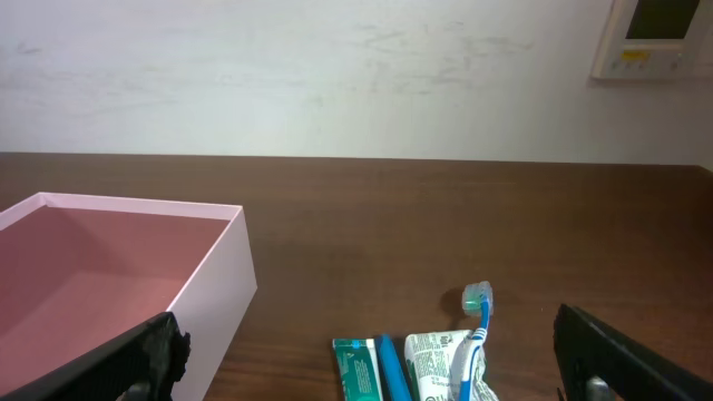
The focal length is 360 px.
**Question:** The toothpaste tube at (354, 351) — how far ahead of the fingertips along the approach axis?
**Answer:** Approx. 5.1 in.

